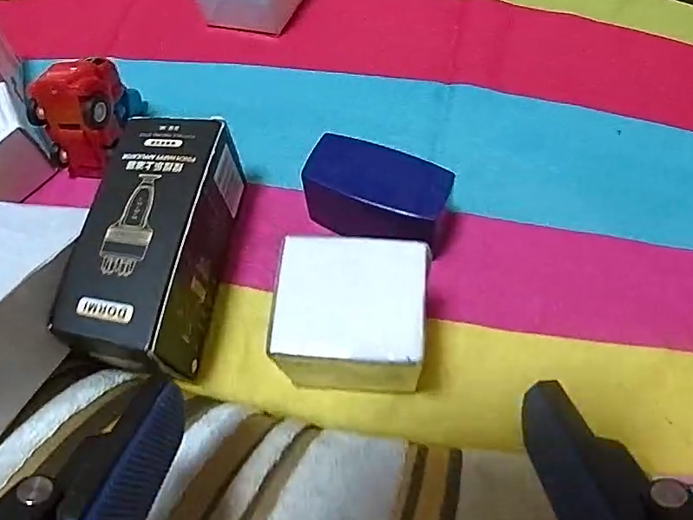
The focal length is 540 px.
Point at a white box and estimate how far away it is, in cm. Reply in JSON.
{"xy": [348, 299], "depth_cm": 13.5}
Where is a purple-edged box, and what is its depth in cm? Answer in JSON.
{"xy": [368, 190], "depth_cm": 17.1}
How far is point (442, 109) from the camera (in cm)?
21.9
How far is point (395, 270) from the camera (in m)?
0.136
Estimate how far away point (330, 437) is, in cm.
15.1
